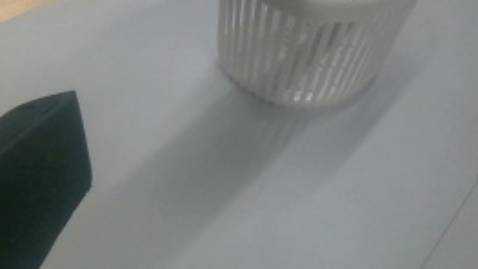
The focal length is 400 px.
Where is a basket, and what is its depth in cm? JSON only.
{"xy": [329, 9], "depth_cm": 17.8}
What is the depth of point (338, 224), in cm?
22.1
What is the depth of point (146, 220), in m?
0.206
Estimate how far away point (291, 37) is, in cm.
19.8
